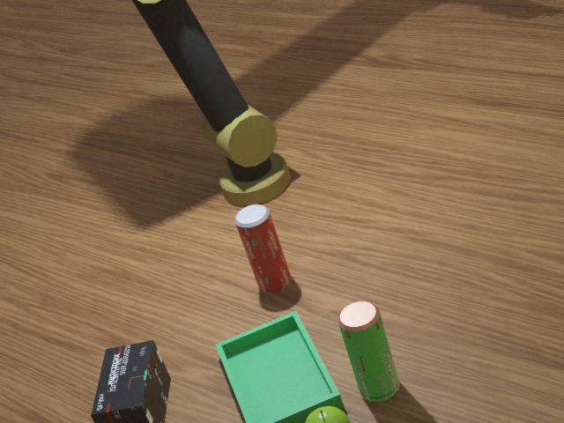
Depth of the tray @ <278, 373> from the viewer? 144cm
How far off is the can @ <368, 351> from the box @ <132, 386>? 32cm
whether pixel <256, 2> is farther from the viewer than the box @ <132, 386>
Yes or no? yes
what is distance of the can @ <368, 351> to the camera 129cm
Need the closer of pixel <237, 40> and pixel <240, 199> to the camera. pixel <240, 199>
distance from camera to pixel <274, 338>? 150cm
Need depth of pixel <370, 181> from the camera. 175cm
camera to pixel <308, 88> longer than camera to pixel <375, 355>? Yes or no? yes
